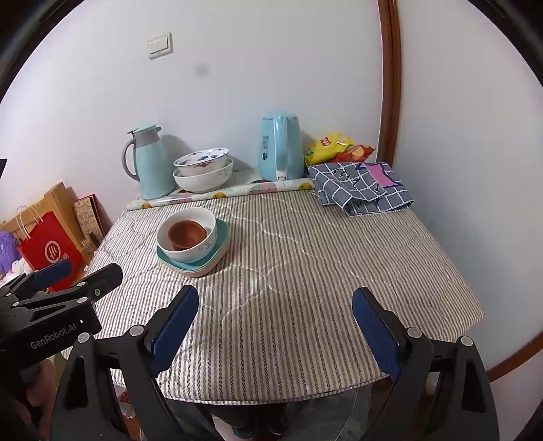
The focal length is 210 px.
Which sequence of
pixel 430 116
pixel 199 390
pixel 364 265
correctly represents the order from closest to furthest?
pixel 199 390
pixel 364 265
pixel 430 116

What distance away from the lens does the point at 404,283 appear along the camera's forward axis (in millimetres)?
331

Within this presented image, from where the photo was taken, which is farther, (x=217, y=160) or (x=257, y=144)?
(x=257, y=144)

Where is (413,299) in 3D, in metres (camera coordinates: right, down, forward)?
(0.249, 0.123, 0.302)

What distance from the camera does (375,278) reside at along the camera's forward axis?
0.346m

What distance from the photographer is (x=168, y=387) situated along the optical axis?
0.206 metres

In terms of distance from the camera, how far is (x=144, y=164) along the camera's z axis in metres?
0.537

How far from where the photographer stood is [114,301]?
1.030 feet

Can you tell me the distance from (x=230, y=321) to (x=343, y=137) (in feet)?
2.065

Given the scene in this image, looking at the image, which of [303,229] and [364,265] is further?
[303,229]

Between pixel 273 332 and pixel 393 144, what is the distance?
786mm

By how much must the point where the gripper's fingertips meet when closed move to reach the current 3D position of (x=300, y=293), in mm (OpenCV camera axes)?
(40, 67, 206)

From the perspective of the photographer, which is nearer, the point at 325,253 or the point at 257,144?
the point at 325,253

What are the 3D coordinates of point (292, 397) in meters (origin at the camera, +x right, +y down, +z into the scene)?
(0.022, 0.218, 0.209)

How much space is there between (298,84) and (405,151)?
0.454 m

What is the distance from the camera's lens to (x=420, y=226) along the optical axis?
45.9 centimetres

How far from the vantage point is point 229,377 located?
0.229 meters

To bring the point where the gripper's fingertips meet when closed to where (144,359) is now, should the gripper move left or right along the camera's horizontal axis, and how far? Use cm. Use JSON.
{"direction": "left", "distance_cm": 5.1}

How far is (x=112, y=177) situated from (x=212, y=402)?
884mm

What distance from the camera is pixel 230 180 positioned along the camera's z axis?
67.2 centimetres

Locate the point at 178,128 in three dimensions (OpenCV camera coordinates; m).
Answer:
(-0.344, -0.360, 0.614)

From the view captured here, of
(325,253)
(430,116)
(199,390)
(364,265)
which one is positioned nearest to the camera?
(199,390)

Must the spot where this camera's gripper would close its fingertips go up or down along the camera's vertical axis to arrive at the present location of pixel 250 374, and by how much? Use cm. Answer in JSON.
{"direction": "down", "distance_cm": 15.8}

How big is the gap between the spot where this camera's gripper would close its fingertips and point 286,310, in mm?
205

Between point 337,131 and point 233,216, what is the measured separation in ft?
1.662

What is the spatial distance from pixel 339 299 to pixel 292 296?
0.258 feet

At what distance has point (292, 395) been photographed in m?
0.210
